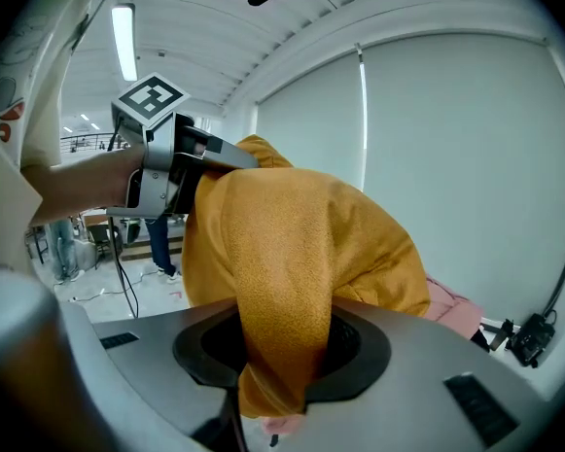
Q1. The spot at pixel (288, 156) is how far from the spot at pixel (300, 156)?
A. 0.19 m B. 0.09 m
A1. A

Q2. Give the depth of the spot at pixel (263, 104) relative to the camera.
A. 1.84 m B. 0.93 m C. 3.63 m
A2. A

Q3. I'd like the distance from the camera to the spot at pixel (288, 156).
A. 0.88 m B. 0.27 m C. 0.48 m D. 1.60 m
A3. D

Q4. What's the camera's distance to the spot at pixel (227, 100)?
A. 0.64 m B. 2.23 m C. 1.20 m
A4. B

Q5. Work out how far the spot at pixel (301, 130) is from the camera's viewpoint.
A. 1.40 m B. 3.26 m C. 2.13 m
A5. A

